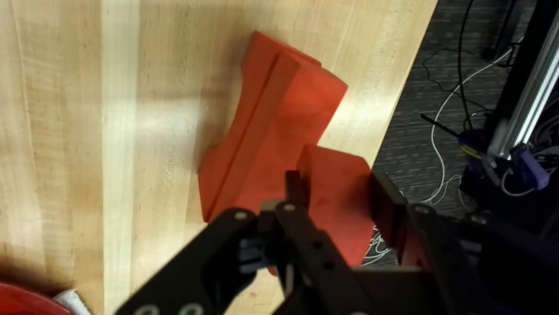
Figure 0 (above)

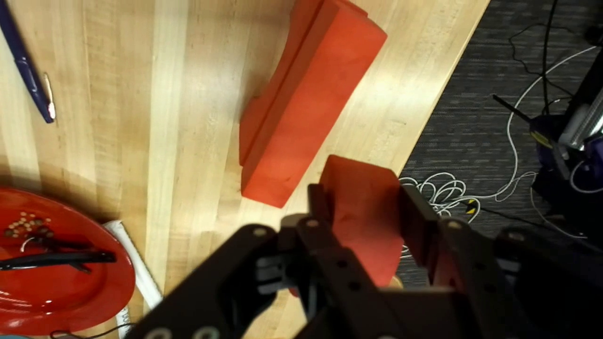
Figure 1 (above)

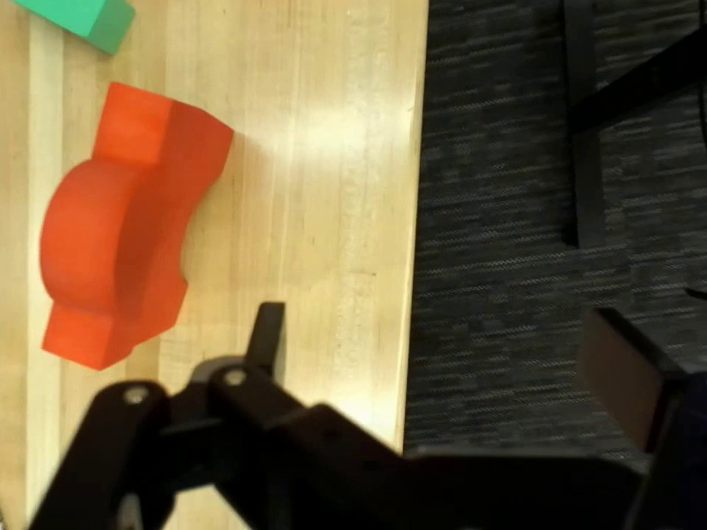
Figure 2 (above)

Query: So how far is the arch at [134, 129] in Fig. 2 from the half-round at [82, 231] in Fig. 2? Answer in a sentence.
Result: As the crow flies, the arch at [134, 129] in Fig. 2 to the half-round at [82, 231] in Fig. 2 is 5.9 centimetres.
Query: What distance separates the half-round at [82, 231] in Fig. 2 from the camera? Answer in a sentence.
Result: Along the camera's viewing axis, the half-round at [82, 231] in Fig. 2 is 27.4 centimetres out.
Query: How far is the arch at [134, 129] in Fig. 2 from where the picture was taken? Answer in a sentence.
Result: The distance from the camera to the arch at [134, 129] in Fig. 2 comes out to 27.2 centimetres.
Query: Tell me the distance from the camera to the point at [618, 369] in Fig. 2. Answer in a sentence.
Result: The point at [618, 369] in Fig. 2 sits 14.2 centimetres from the camera.
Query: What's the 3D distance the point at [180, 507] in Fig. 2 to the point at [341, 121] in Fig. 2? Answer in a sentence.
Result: A string stretched from the point at [180, 507] in Fig. 2 to the point at [341, 121] in Fig. 2 would measure 31.4 centimetres.
